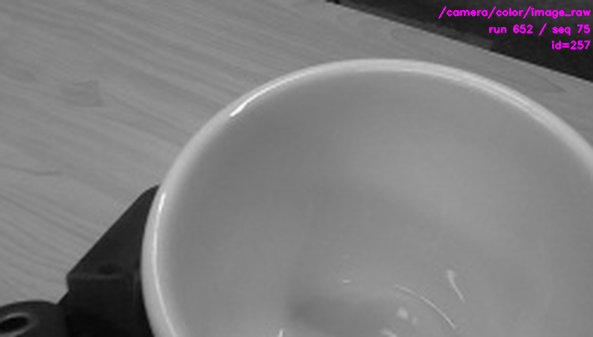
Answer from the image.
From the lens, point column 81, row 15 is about 45.7 cm away.
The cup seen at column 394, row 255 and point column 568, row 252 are 3.6 cm apart.
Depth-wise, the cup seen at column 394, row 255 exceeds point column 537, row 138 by 2.6 cm.
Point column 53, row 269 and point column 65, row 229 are 2.7 cm apart.
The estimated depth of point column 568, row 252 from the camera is 7.9 cm.
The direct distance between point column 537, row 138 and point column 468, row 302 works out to 3.6 cm.
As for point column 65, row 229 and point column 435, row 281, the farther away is point column 65, row 229.
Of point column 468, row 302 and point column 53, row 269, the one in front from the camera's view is point column 468, row 302.
